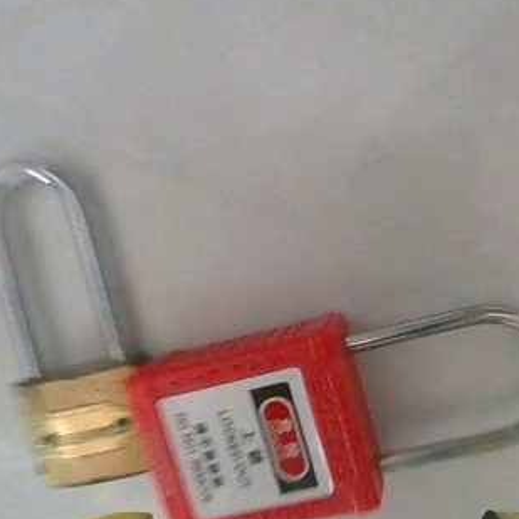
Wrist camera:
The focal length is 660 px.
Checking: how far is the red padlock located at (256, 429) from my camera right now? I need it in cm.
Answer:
Around 13.1 cm.
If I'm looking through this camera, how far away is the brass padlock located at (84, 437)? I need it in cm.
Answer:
The brass padlock located at (84, 437) sits about 14.6 cm away.
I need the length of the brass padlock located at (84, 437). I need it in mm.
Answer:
Around 73 mm, longest side.
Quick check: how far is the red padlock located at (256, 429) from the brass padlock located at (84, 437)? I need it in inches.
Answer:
That's roughly 1.7 in.
